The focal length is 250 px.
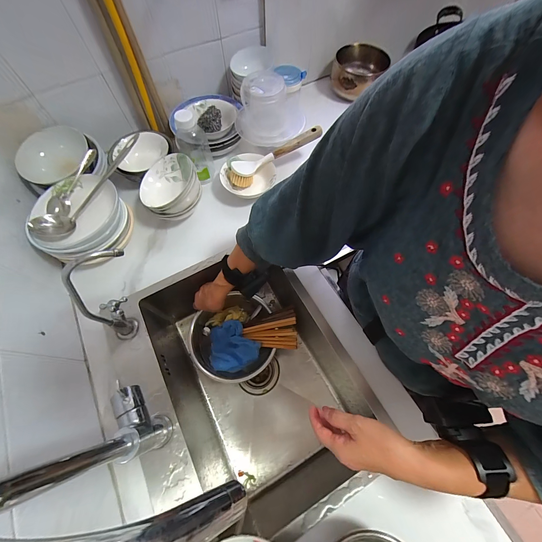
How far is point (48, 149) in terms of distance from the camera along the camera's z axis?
23.77 inches

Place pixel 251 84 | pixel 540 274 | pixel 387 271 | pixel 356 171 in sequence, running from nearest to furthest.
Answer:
1. pixel 540 274
2. pixel 356 171
3. pixel 387 271
4. pixel 251 84

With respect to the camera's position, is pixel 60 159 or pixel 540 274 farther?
pixel 60 159

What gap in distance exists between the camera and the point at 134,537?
0.129 metres

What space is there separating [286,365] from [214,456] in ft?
0.836

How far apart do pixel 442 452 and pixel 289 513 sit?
0.918 ft

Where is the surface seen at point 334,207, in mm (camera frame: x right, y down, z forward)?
(75, -76, 297)

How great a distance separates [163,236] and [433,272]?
0.553 meters

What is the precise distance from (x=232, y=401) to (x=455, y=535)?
0.461 metres

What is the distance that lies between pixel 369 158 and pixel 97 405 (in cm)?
57.2

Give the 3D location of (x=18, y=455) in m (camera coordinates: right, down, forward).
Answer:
(-0.294, 0.215, 0.292)

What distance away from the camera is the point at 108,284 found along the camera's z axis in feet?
1.769

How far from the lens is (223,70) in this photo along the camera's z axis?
2.802 ft

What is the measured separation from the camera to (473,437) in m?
0.289

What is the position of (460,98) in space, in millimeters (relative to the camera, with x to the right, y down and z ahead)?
(134, -122, 178)

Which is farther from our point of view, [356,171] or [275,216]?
[275,216]

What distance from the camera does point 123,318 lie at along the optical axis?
49.1 cm

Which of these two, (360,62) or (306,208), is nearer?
(306,208)

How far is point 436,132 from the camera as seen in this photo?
0.195 m

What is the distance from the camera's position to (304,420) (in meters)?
0.627

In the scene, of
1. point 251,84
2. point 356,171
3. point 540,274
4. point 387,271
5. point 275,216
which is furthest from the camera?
point 251,84

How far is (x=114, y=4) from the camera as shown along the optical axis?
531 millimetres

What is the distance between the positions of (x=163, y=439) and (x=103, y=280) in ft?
1.102
